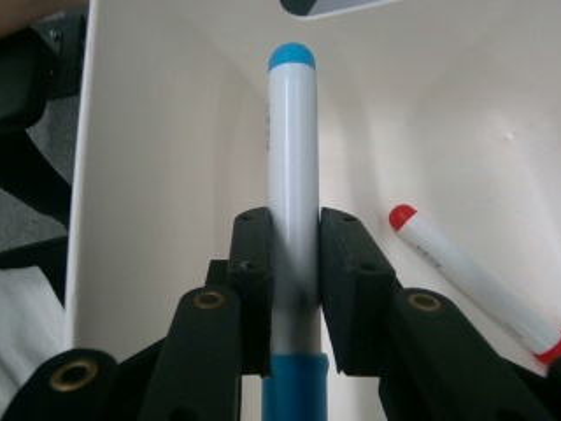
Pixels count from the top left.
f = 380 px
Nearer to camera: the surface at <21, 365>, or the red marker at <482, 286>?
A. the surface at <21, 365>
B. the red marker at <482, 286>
B
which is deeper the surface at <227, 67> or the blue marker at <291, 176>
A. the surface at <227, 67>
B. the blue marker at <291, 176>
A
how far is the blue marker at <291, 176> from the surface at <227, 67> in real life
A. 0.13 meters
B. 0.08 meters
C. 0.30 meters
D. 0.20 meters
B
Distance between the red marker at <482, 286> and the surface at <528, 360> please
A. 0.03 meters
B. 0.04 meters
B
